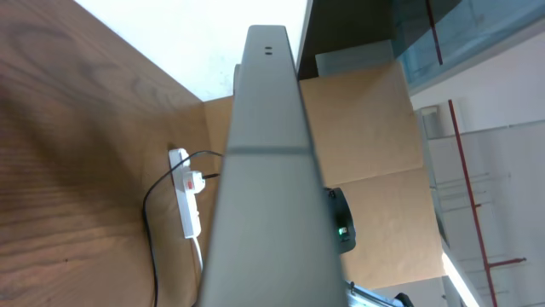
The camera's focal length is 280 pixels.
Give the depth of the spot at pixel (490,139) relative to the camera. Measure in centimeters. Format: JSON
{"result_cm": 329}
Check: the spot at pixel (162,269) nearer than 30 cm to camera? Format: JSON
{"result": false}
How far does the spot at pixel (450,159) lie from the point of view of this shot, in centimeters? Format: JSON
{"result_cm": 338}
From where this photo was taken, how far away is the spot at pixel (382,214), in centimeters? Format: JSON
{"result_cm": 103}
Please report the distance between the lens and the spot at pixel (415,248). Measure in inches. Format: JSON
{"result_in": 40}
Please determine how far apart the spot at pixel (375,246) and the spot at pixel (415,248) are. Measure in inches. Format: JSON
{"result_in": 6}
